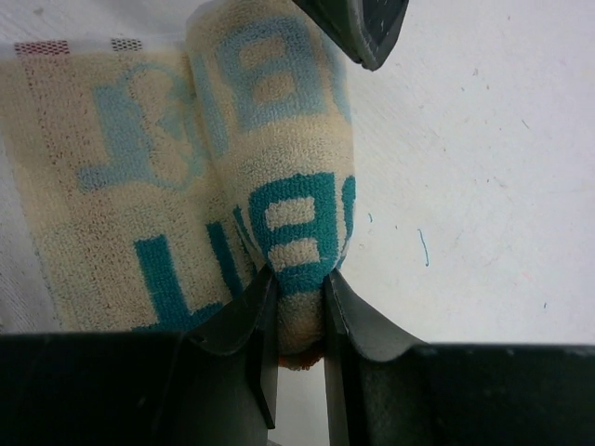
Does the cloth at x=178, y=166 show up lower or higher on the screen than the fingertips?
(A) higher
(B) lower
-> (A) higher
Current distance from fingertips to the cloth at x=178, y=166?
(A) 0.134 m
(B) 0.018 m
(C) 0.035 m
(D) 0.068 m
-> (D) 0.068 m
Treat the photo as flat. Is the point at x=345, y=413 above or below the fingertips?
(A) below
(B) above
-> (A) below
